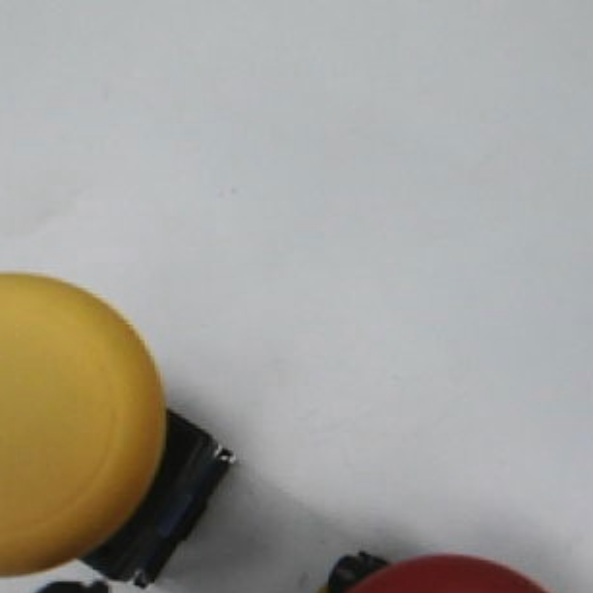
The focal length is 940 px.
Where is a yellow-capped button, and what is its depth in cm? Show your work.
Location: (6, 423)
Endpoints: (6, 275), (6, 574)
Apparent span = 574 - 275 = 299 px
Actual span ~ 3.8 cm
Distance = focal length * actual span / apparent span = 940 * 3.8 / 299 = 11.9 cm
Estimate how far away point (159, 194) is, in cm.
20.3
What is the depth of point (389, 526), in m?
0.194
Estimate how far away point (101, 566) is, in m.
0.154
